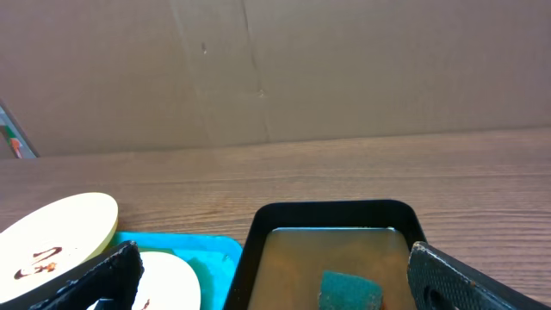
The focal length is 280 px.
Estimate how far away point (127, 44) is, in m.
0.613
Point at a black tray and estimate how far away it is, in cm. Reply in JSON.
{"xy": [368, 213], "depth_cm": 34.5}
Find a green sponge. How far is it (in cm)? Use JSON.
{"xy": [350, 293], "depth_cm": 24.2}
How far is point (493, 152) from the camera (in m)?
0.471
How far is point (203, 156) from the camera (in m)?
0.654
